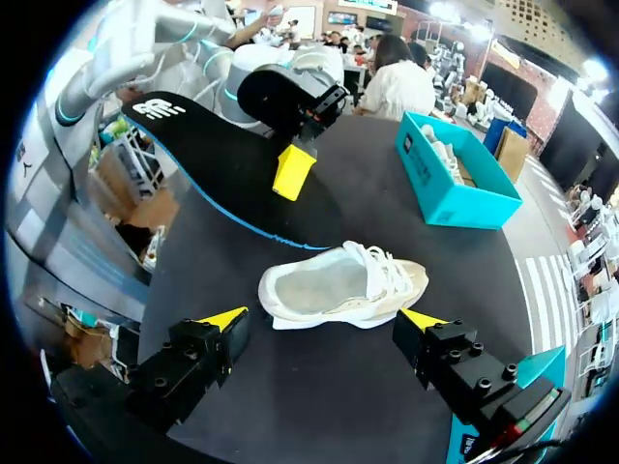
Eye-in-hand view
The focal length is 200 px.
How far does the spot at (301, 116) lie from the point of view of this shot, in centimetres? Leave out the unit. 17
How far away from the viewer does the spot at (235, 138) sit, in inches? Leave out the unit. 6
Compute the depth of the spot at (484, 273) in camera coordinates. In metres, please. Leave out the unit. 0.39
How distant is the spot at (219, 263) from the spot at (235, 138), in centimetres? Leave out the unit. 30
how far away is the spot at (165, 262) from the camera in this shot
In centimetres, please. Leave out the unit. 36
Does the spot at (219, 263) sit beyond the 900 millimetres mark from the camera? No
